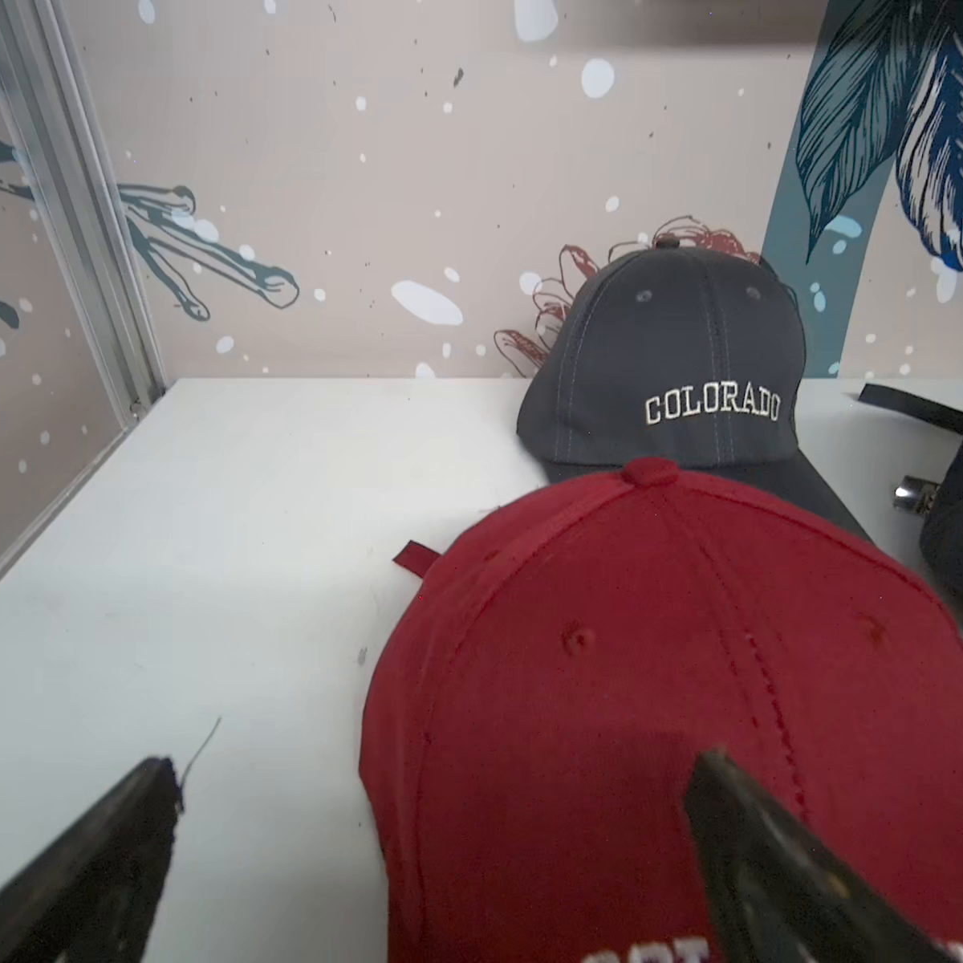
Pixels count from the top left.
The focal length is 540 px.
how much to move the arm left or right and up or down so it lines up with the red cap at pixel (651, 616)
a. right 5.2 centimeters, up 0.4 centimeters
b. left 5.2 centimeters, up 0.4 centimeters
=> a. right 5.2 centimeters, up 0.4 centimeters
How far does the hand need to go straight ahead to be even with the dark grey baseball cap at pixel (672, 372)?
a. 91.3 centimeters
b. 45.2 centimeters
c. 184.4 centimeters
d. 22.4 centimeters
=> d. 22.4 centimeters
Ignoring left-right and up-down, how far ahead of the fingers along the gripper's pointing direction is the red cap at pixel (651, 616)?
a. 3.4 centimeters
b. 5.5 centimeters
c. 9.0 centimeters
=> a. 3.4 centimeters
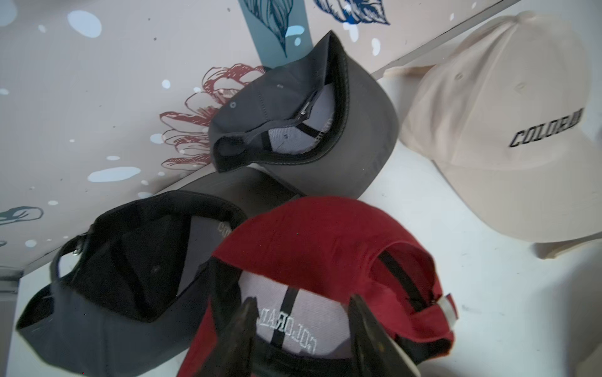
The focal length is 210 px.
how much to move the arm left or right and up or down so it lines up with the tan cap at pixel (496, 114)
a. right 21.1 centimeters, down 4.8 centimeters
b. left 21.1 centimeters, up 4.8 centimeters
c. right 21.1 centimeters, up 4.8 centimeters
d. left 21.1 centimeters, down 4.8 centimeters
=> c. right 21.1 centimeters, up 4.8 centimeters
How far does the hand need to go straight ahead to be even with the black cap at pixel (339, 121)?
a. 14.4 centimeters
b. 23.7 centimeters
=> b. 23.7 centimeters
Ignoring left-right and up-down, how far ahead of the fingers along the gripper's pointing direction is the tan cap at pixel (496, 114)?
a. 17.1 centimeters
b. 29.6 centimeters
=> a. 17.1 centimeters
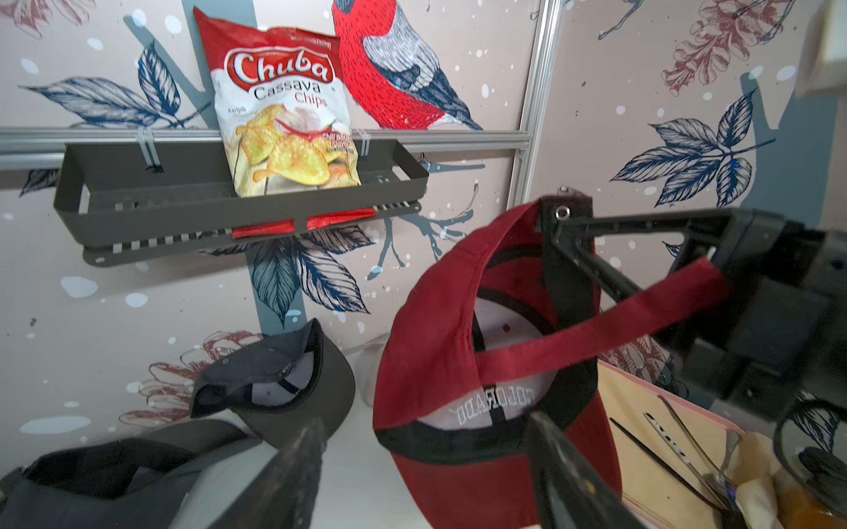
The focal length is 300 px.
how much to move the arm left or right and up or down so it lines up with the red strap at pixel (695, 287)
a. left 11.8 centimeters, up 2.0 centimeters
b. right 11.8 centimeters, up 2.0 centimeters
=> b. right 11.8 centimeters, up 2.0 centimeters
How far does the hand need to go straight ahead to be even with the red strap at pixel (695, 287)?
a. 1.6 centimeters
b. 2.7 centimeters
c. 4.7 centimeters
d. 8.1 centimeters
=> c. 4.7 centimeters
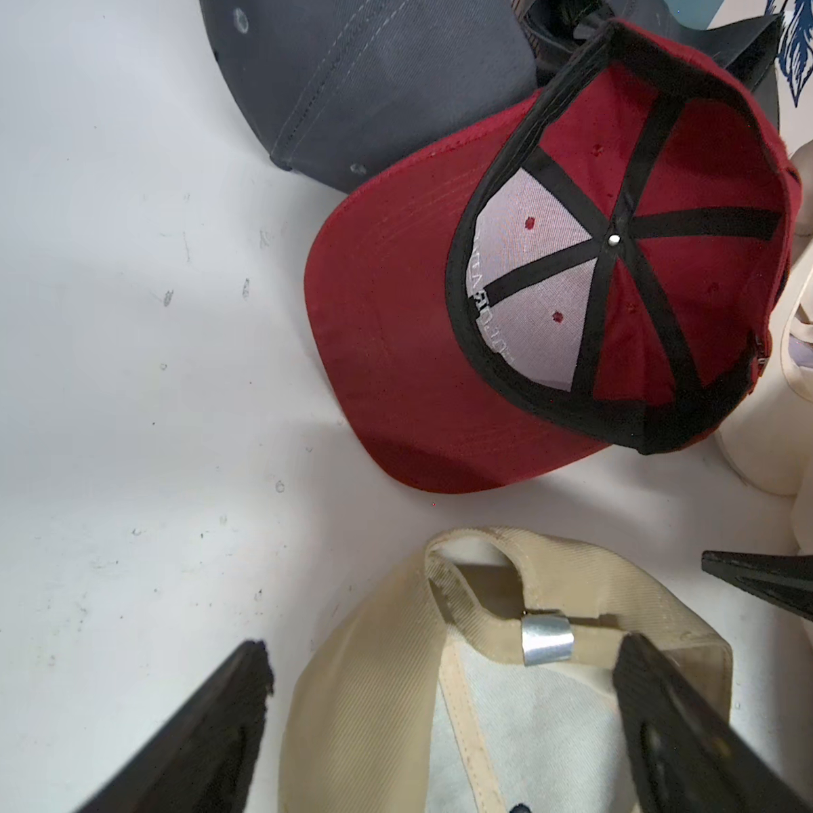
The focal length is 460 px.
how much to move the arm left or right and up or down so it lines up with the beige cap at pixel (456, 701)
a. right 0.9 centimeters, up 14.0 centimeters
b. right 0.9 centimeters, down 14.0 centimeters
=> b. right 0.9 centimeters, down 14.0 centimeters
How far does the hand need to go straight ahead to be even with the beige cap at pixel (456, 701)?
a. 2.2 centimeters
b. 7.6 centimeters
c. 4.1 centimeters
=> b. 7.6 centimeters
